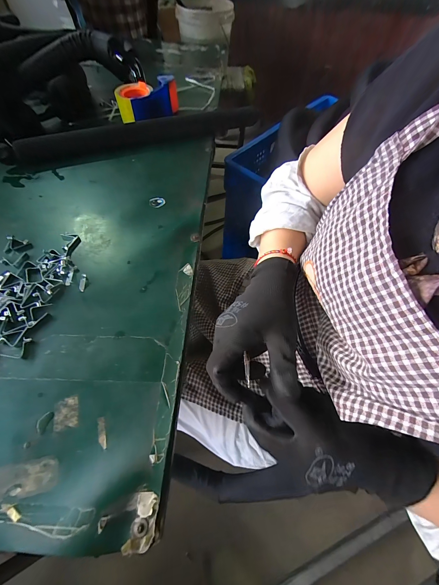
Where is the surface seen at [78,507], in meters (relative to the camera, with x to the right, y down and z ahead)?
(-0.138, 0.211, 0.236)

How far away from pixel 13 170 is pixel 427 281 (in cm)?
72.8

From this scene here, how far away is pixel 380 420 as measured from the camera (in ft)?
0.588

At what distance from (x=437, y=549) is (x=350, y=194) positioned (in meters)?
0.353

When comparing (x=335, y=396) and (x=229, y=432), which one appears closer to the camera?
(x=335, y=396)

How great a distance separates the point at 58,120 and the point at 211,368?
768mm

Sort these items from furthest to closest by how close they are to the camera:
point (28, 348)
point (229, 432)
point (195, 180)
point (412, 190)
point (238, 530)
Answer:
point (238, 530) > point (195, 180) > point (229, 432) > point (28, 348) > point (412, 190)

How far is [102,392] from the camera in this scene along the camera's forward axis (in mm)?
297

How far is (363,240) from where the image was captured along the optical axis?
190mm

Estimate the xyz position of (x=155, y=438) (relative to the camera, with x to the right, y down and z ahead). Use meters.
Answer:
(-0.071, 0.163, 0.268)

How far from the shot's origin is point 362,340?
0.193 metres

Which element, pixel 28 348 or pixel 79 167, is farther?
pixel 79 167

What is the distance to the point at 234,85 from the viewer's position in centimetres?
115.7

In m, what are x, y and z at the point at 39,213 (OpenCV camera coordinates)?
(-0.343, -0.151, 0.457)

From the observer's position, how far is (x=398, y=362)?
16.7cm

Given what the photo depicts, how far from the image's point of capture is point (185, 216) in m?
0.455

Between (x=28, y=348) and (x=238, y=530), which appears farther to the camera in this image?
(x=238, y=530)

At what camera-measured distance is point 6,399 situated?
11.52 inches

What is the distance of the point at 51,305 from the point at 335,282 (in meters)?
0.378

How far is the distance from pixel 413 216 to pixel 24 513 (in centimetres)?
44.0

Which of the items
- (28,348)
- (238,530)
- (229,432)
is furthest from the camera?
(238,530)

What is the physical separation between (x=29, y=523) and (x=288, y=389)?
0.284 m

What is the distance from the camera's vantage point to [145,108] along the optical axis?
2.046ft
